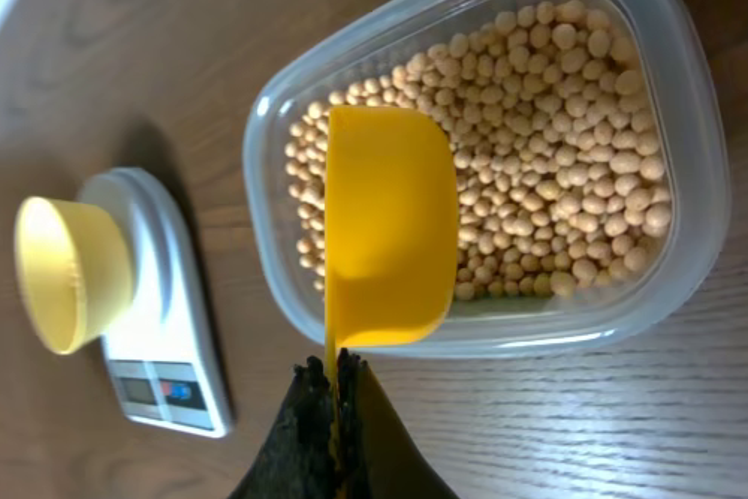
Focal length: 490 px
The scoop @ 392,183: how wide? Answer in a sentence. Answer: For the scoop @ 392,183, the width is 1.1 inches.
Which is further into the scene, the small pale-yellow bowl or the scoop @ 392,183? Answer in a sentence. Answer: Comparing how far the small pale-yellow bowl and the scoop @ 392,183 are from the camera, the farther is the small pale-yellow bowl.
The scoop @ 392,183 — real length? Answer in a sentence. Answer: Lengthwise, the scoop @ 392,183 comes in at around 2.2 inches.
